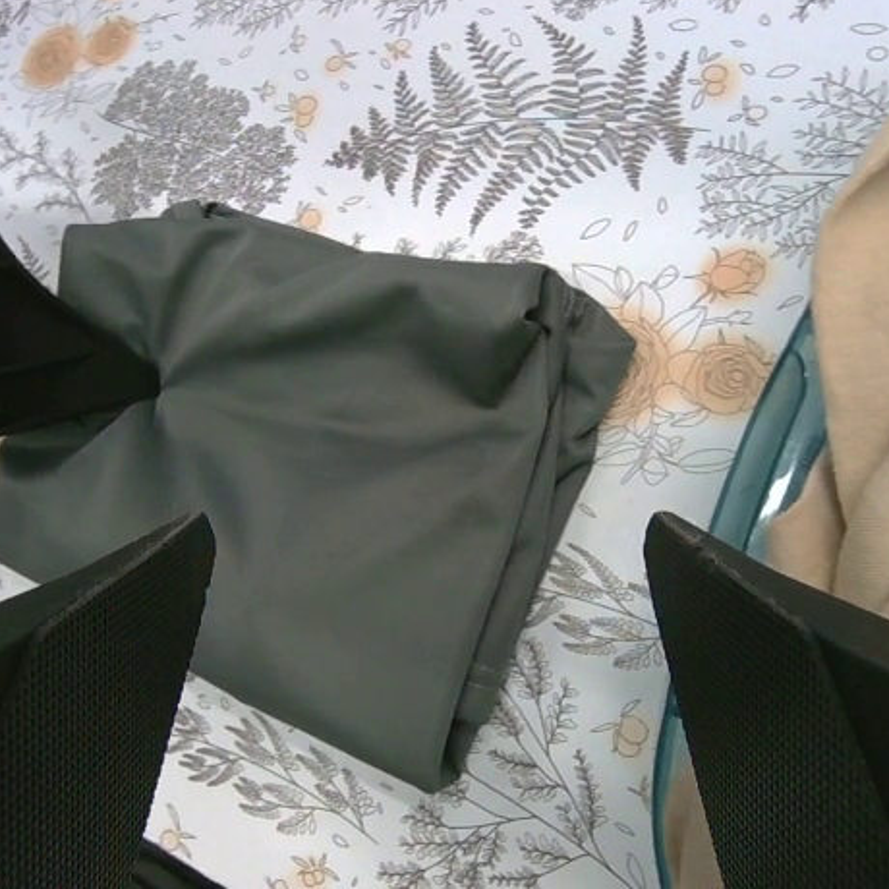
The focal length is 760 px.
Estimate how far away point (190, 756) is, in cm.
30.6
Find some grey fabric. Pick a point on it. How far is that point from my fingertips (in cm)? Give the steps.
Where the fingertips would meet: at (426, 531), depth ~ 14.9 cm
Grey fabric: at (375, 420), depth ~ 29.3 cm
Forward = object depth - fingertip depth = 29.3 - 14.9 = 14.4 cm
Right of the fingertips ~ -2.1 cm
Down from the fingertips ~ -2.4 cm
Straight-line distance = sqrt(forward**2 + right**2 + down**2) = sqrt(14.4**2 + (-2.1)**2 + (-2.4)**2) = 14.7 cm
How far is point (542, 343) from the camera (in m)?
0.28
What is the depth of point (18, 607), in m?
0.10
